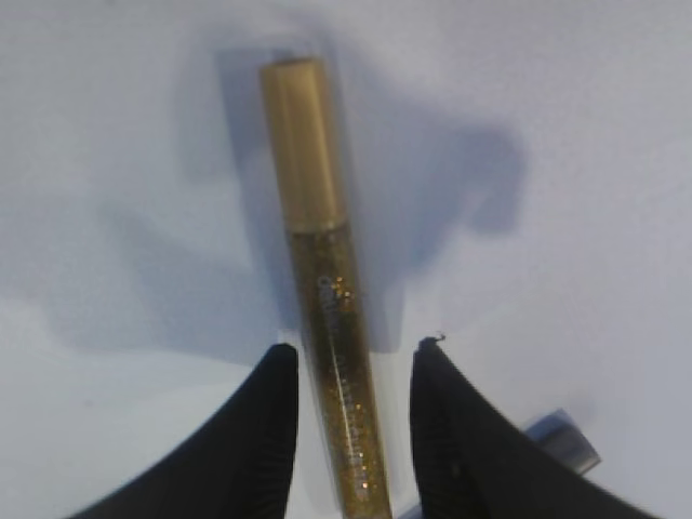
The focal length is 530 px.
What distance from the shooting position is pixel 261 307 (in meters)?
0.125

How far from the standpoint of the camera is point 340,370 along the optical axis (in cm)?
12.1

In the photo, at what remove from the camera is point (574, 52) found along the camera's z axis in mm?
109

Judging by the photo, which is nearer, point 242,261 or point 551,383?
point 242,261

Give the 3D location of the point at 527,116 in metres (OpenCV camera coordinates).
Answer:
(0.038, -0.027, 0.114)

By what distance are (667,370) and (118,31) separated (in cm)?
15.9

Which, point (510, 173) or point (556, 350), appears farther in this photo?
point (556, 350)

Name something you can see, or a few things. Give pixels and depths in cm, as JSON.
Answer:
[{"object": "gold glitter glue tube", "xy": [323, 292], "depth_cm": 11.3}]

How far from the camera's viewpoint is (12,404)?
12.8 cm

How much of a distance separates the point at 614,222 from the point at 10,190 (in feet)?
0.435

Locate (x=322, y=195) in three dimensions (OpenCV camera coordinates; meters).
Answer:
(-0.005, -0.009, 0.105)

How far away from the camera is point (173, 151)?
0.353ft

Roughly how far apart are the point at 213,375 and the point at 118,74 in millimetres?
72

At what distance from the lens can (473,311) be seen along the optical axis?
13.3 centimetres

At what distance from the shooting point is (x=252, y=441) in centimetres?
8.0

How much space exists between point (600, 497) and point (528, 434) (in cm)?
9.4

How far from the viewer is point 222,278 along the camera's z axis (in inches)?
4.75

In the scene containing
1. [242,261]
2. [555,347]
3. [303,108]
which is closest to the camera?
[303,108]
